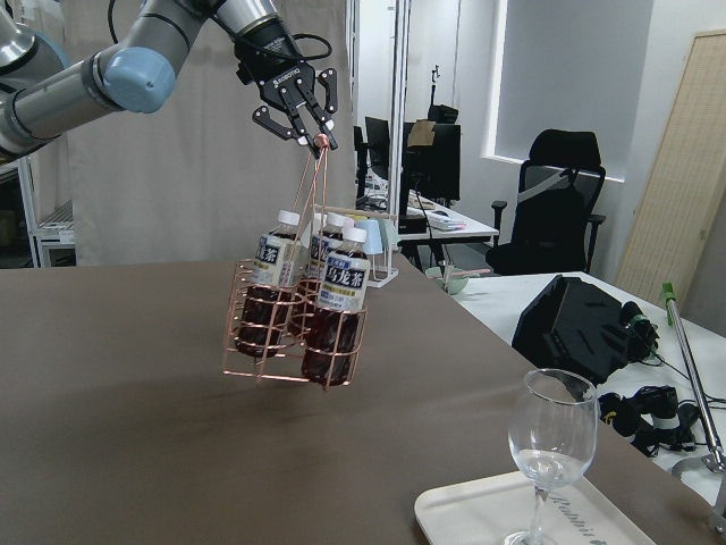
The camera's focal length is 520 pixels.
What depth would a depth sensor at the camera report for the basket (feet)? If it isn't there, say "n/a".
2.3 ft
